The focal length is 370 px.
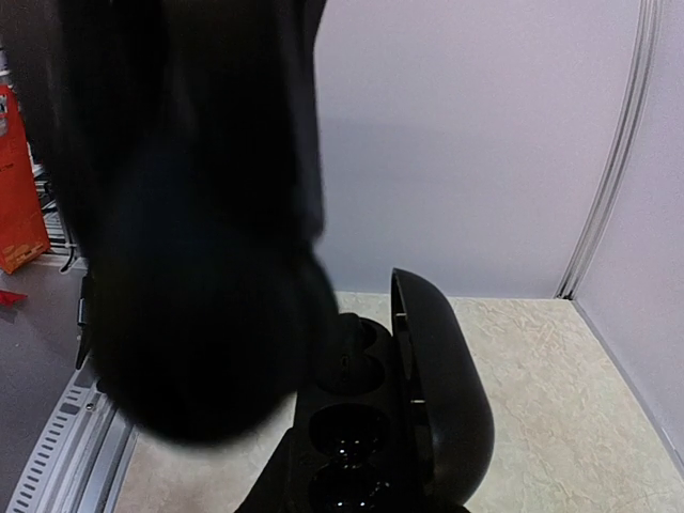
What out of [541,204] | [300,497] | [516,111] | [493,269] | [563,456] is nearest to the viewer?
[300,497]

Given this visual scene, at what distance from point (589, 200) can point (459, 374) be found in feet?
2.314

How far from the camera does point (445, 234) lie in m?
0.627

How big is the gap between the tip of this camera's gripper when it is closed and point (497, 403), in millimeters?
415

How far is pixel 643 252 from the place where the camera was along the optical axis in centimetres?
48.3

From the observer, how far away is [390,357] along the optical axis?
0.084 metres

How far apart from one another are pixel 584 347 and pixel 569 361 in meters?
0.062

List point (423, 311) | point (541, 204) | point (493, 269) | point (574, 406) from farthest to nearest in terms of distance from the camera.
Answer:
point (493, 269), point (541, 204), point (574, 406), point (423, 311)

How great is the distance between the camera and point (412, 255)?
2.124 feet

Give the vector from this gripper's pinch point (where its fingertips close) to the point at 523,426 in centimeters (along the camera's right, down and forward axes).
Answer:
(22.8, 16.6, 29.8)

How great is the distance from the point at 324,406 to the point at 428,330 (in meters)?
0.027

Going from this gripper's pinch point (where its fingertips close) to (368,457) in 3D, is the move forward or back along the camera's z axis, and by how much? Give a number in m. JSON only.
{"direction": "back", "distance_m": 0.030}

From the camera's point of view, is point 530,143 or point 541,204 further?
point 541,204

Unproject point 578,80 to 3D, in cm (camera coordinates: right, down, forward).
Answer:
(39.6, -29.4, 47.8)

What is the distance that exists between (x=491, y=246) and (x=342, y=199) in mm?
289

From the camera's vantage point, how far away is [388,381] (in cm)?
7.8

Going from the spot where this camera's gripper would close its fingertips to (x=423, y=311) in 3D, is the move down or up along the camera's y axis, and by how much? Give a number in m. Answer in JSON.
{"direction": "up", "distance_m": 0.040}

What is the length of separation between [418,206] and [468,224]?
0.330 ft

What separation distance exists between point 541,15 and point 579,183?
311 mm

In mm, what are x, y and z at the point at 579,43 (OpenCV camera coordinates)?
(390, -350, 443)

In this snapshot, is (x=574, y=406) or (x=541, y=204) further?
(x=541, y=204)

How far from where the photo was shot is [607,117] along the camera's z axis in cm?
50.5

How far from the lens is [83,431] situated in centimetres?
31.5

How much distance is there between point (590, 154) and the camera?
1.783 feet

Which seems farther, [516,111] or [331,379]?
[516,111]

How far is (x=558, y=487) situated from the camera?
1.025 feet

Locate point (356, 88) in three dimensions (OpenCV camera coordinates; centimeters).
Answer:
(1.9, -24.7, 50.2)
